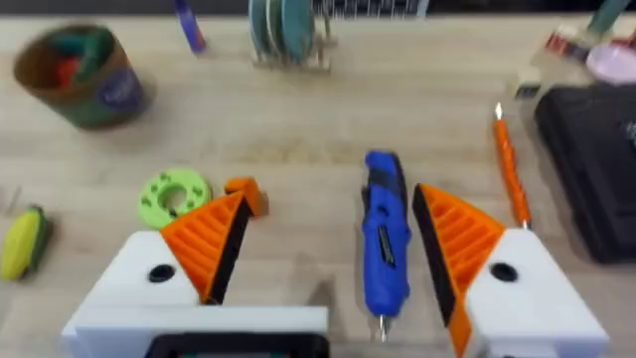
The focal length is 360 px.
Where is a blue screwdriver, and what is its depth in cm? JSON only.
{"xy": [385, 225], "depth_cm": 40.9}
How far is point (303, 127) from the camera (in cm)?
53.5
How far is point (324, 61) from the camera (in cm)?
58.0
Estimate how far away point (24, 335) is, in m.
0.41
